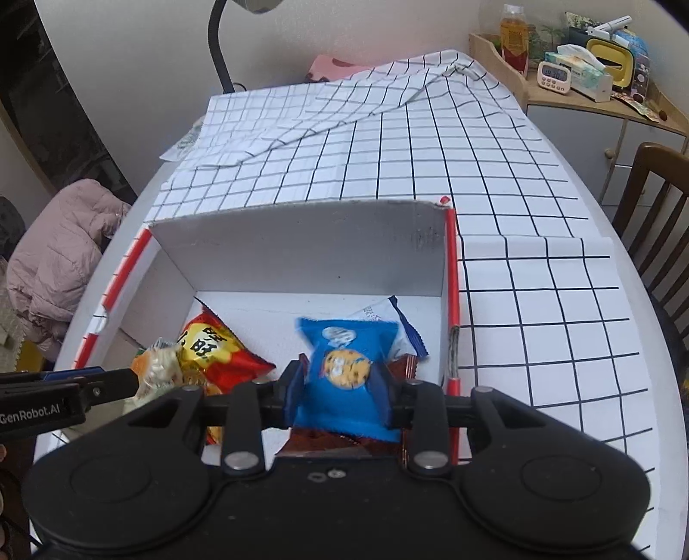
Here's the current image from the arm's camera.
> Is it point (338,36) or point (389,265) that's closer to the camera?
Point (389,265) is closest.
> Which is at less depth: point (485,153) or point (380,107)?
Point (485,153) is the nearer one.
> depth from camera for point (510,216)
0.330 m from the camera.
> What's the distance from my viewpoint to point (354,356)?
Maybe 0.143 m.
